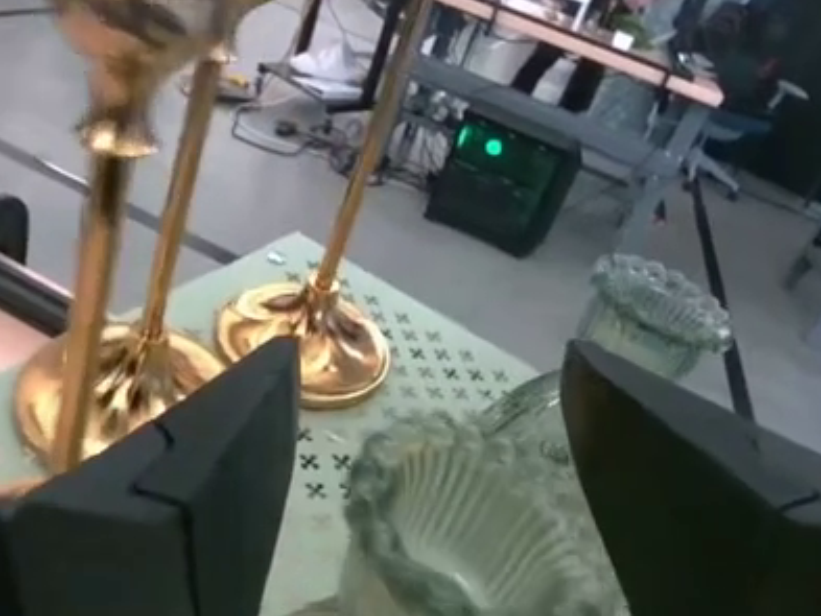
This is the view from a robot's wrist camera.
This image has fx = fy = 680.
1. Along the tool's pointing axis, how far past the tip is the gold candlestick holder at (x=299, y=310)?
Looks like 13.2 centimetres.
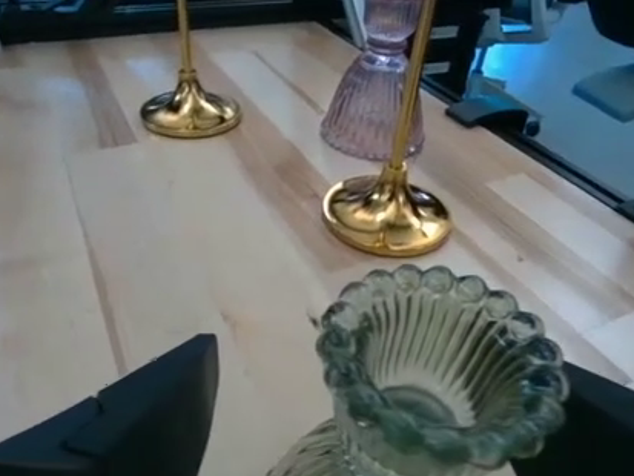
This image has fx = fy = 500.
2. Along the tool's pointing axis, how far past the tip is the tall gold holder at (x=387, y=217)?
Looks like 14.6 centimetres.
